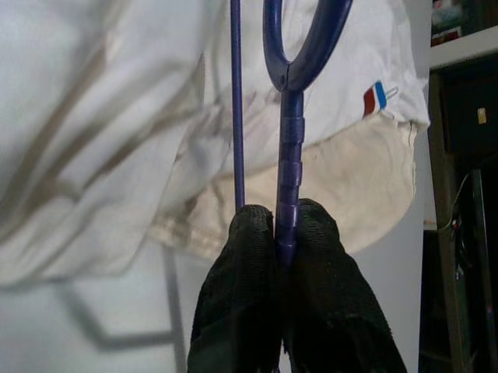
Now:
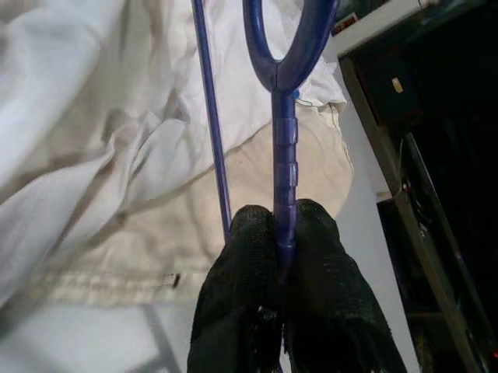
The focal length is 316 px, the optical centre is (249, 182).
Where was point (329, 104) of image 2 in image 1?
[410, 121]
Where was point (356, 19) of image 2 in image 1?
[460, 35]
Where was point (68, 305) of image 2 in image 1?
[153, 243]
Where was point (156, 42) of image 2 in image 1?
hidden
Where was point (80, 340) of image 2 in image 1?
[154, 275]
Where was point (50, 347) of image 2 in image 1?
[133, 273]
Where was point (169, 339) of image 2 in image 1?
hidden
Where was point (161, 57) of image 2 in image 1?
hidden
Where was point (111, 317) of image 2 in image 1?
[180, 264]
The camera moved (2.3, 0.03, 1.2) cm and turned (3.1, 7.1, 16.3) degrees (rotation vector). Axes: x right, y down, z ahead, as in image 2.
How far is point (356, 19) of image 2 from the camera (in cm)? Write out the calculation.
In image 1: (460, 35)
Lens distortion: small
Without the rotation = (460, 35) rotated by (-3.1, -7.1, -16.3) degrees = (362, 20)
Shift in x = 362 − 356 = 6 px, too small to triangulate
Depth ≈ 116.5 cm
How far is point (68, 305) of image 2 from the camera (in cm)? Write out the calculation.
In image 1: (153, 243)
Lens distortion: small
Without the rotation = (153, 243) rotated by (-3.1, -7.1, -16.3) degrees = (132, 296)
Shift in x = 132 − 68 = 64 px
Pixels from centre = 132 − 249 = -117 px
Depth = (focal length × move right − pixels from centre × move ahead) / shift = (316 × 2.3 − (-117) × 1.2) / 64 = (726.8 − (-140.4)) / 64 = 867.2 / 64 = 13.6 cm
